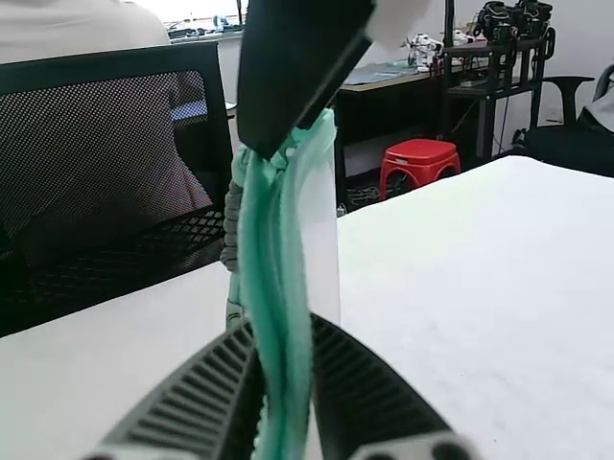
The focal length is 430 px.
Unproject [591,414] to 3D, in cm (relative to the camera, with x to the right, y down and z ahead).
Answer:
(17.7, 11.4, 26.9)

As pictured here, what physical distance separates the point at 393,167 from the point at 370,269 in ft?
5.187

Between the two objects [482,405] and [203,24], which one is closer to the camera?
[482,405]

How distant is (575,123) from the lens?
6.739 feet

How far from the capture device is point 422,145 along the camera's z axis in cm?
201.1

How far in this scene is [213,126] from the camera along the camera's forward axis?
682 mm

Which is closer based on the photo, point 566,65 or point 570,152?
point 570,152

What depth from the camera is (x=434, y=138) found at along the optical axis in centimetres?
234.5

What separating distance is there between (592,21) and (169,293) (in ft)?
8.267

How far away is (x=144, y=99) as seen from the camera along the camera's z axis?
0.643 meters

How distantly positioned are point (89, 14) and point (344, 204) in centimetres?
163.1

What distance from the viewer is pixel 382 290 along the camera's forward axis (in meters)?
0.415

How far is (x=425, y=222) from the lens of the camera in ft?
1.759

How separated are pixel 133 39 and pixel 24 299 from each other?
0.461m

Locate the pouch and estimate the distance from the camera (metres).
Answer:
(287, 240), 0.117 metres

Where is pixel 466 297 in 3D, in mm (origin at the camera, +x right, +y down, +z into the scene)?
(144, 60, 392)

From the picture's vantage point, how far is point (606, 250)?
0.434 meters

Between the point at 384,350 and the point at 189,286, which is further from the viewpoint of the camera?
the point at 189,286
